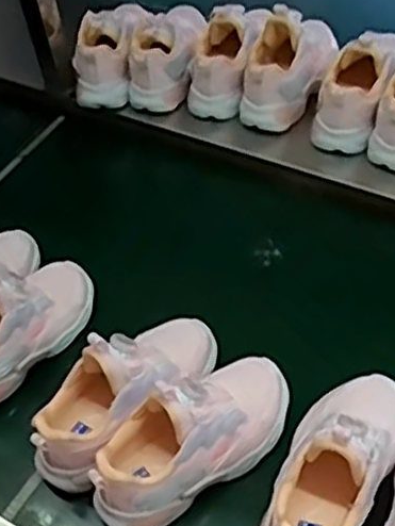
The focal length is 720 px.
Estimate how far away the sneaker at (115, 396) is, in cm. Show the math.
Edges: (36, 472), (197, 318)
Physical size across the view ≈ 20.1 cm
Apparent size = √((197 − 36)² + (472 − 318)²) = 223 px
Distance from the camera = focal length × physical size ÷ apparent size = 720 × 20.1 ÷ 223 = 64.9 cm
